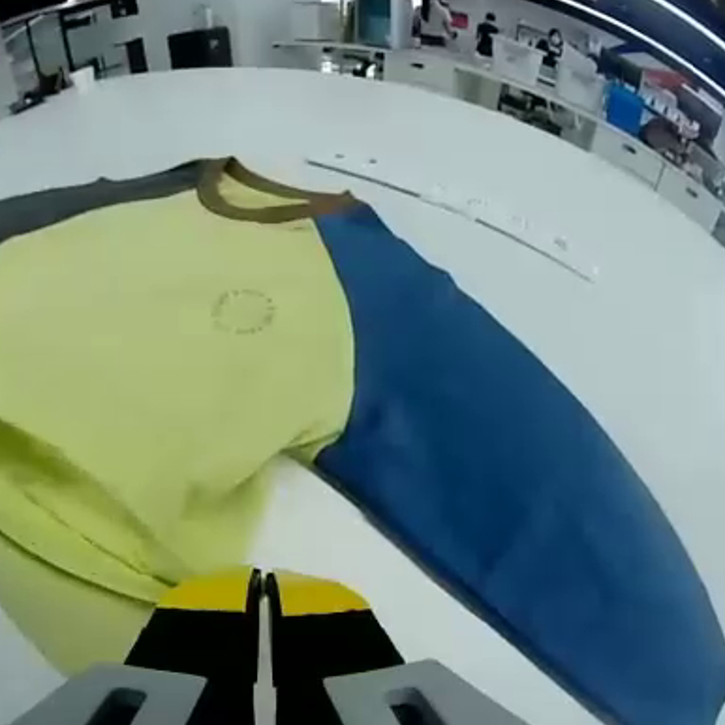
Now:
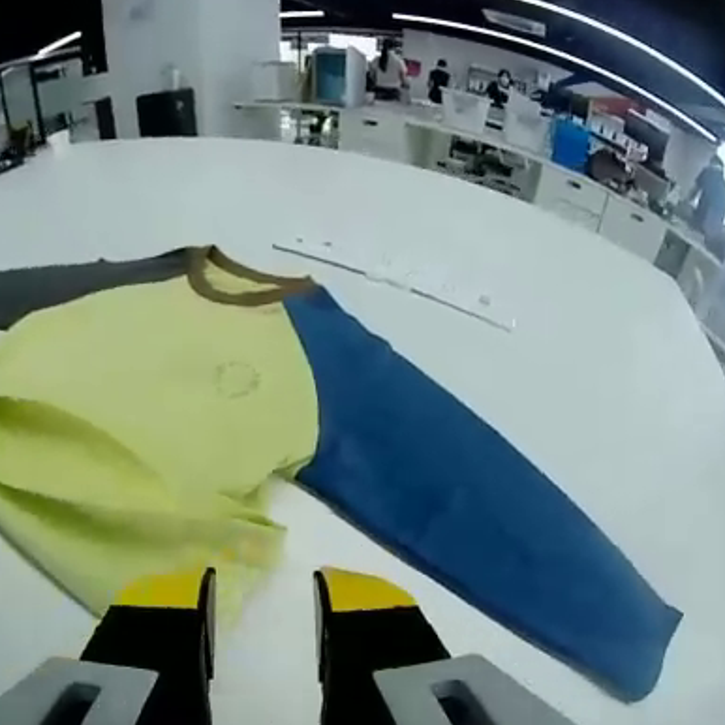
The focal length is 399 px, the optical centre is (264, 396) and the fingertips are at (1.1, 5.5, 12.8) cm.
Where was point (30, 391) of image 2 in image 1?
out of view
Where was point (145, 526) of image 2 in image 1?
[112, 502]
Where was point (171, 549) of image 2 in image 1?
[141, 536]
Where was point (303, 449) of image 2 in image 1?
[331, 419]
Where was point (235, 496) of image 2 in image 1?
[220, 485]
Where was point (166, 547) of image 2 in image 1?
[134, 533]
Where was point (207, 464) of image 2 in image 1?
[199, 425]
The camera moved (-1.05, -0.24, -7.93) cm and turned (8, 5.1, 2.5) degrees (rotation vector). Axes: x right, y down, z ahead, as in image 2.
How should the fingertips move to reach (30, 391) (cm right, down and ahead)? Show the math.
Match in image 1: out of view, so can't triangulate
Estimated depth ≈ 26.7 cm
Right of the camera ≈ -17.8 cm
Down from the camera ≈ -0.4 cm
Offset = (right, down, depth) - fingertips = (-17.8, -0.4, 26.7) - (1.1, 5.5, 12.8) = (-18.9, -5.9, 13.9) cm
Between the fingers? no
